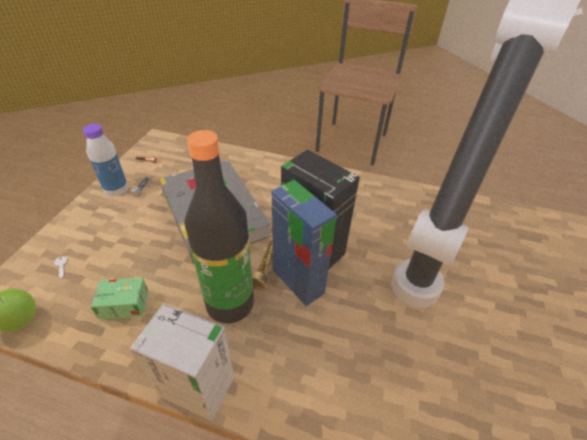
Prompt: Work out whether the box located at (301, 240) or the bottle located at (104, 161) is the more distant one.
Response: The bottle

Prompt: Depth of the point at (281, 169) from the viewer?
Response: Around 554 mm

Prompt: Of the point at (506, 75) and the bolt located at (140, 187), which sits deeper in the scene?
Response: The bolt located at (140, 187)

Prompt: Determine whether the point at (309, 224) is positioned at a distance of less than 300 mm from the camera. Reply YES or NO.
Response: NO

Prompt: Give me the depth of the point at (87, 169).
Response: Around 2322 mm

